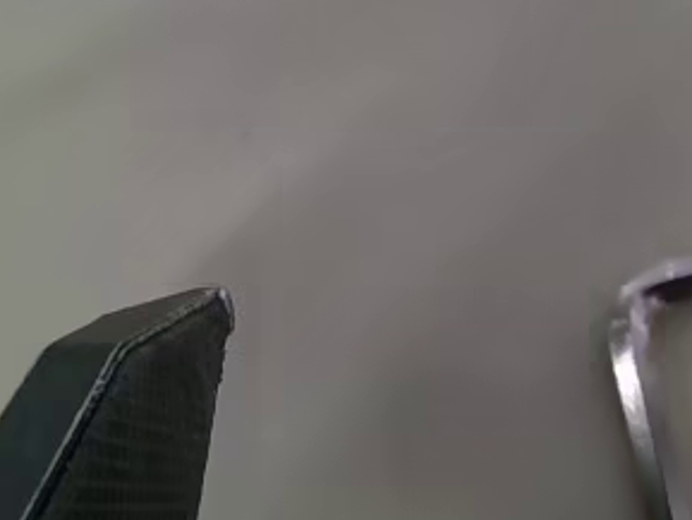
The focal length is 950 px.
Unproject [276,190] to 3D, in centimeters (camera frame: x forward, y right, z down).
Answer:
(13.0, -0.9, -0.9)

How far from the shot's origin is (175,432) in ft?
0.282

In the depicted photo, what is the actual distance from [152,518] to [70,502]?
0.048 ft

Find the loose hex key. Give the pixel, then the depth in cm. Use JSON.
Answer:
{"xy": [657, 514], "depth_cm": 11.3}

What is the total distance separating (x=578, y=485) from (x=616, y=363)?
0.016 metres

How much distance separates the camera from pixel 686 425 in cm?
11.5

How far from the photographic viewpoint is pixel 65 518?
6.5 cm

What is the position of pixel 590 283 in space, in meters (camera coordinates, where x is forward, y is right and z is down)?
(0.122, 0.032, 0.003)

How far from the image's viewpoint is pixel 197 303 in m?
0.092

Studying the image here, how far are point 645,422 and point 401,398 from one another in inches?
1.21

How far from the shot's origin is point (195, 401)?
0.302 ft

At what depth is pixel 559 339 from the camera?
0.120 m

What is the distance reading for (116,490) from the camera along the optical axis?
73 millimetres

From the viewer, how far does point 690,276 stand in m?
0.121
